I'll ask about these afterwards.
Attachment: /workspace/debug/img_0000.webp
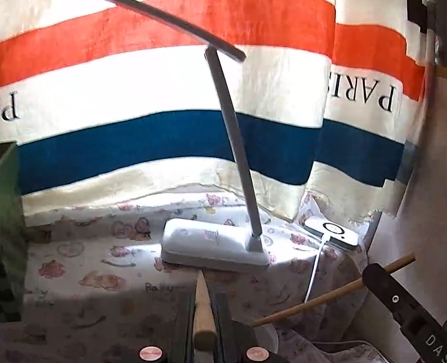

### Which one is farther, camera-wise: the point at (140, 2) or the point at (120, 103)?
the point at (120, 103)

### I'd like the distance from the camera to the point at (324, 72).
264 millimetres

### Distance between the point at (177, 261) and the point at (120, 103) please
193 millimetres

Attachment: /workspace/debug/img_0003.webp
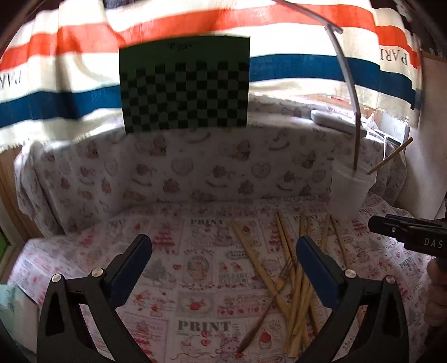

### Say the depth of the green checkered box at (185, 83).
185 millimetres

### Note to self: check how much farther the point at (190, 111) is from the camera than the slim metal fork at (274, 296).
46 millimetres

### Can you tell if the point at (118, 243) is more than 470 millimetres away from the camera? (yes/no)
no

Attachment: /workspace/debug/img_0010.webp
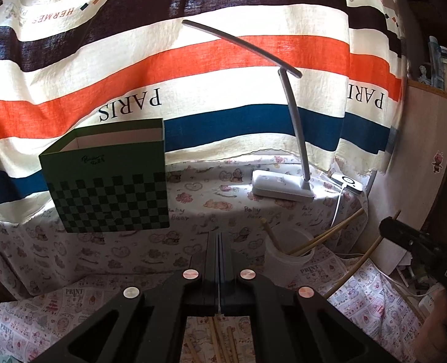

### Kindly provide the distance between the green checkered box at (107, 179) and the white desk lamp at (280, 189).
294 millimetres

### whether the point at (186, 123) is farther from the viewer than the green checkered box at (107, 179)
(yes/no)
yes

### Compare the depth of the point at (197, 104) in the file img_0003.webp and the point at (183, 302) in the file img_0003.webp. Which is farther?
the point at (197, 104) in the file img_0003.webp

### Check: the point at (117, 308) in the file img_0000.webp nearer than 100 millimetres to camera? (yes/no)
no

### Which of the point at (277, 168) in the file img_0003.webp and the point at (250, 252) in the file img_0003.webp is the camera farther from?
the point at (277, 168) in the file img_0003.webp

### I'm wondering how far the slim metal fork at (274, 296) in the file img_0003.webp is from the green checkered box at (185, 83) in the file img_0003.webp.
277 millimetres

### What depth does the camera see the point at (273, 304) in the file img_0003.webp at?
152 millimetres

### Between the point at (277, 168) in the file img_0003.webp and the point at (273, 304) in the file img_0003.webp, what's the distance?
221 millimetres

